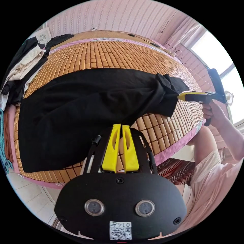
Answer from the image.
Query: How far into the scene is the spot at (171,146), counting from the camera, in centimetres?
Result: 22.1 cm
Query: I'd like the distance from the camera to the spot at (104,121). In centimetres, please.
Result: 18.4 cm
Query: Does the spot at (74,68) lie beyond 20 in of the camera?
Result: no
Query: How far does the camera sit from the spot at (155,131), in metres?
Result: 0.216 m
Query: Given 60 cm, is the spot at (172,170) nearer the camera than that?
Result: yes
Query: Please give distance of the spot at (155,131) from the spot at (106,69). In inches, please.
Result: 11.7 in
